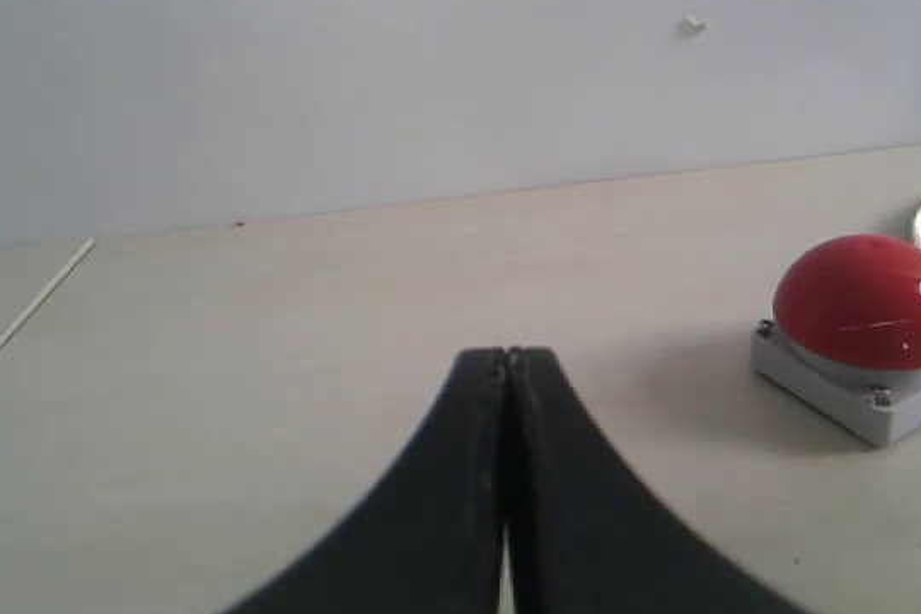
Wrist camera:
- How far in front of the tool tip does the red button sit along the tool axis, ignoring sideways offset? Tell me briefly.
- Around 0.256 m to go.
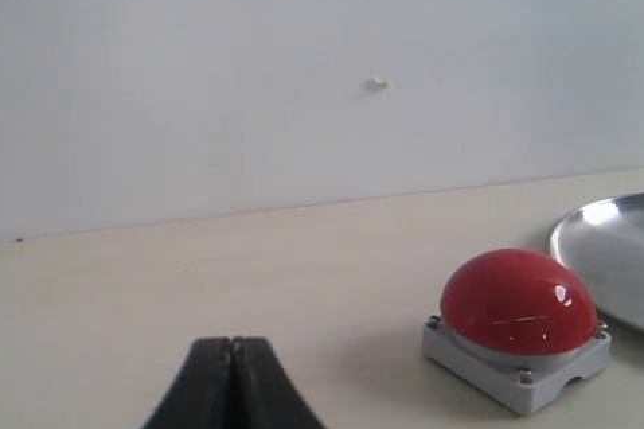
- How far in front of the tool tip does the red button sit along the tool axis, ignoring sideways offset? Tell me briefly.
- Around 0.256 m to go.
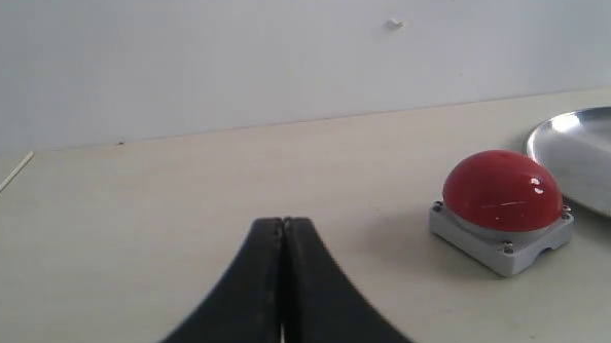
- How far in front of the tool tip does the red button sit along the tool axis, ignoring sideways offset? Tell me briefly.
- Around 0.256 m to go.
